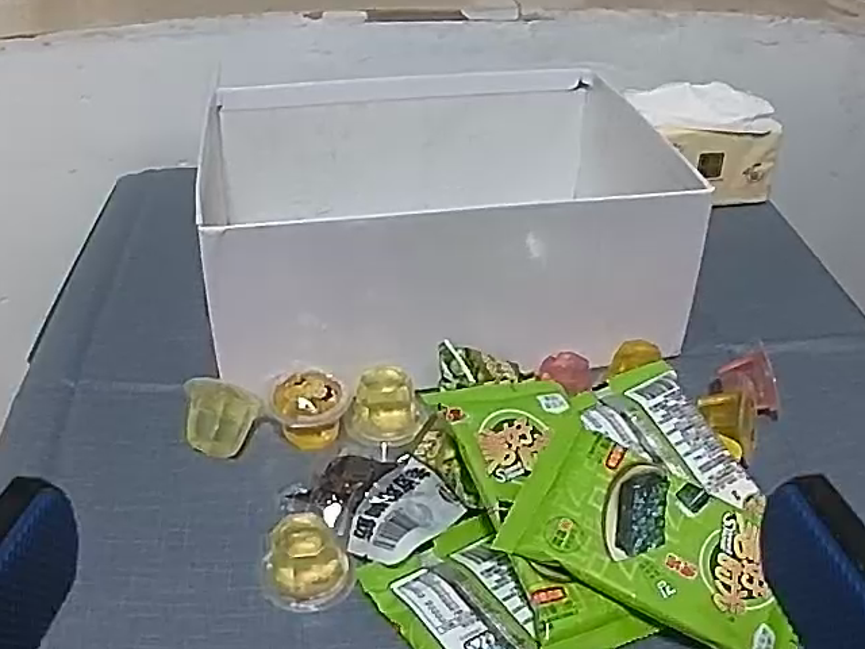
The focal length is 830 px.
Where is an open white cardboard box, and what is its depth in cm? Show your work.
Pixel: (442, 253)
Opposite edges: (198, 241), (710, 215)
Span in the image = √((710 − 198)² + (241 − 215)²) = 513 px
Actual span ≈ 28.2 cm
Distance = focal length × actual span ÷ span in the image = 830 × 28.2 ÷ 513 = 45.6 cm
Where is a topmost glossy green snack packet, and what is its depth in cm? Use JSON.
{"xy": [645, 530], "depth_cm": 34.4}
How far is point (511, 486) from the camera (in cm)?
36.6
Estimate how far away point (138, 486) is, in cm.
41.4
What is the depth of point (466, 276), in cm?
45.1
